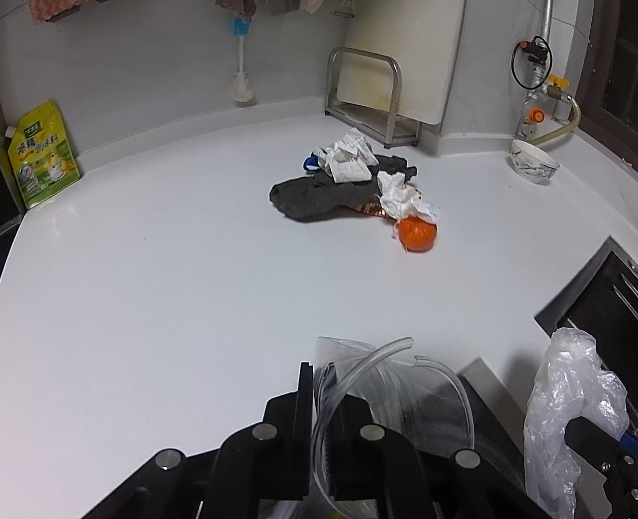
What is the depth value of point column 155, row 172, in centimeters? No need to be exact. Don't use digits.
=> forty-four centimetres
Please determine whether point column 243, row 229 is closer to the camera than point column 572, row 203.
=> yep
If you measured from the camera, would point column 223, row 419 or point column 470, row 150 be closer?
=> point column 223, row 419
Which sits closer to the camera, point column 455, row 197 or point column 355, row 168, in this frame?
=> point column 355, row 168
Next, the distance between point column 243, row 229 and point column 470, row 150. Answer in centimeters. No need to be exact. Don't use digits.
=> fifty-one centimetres
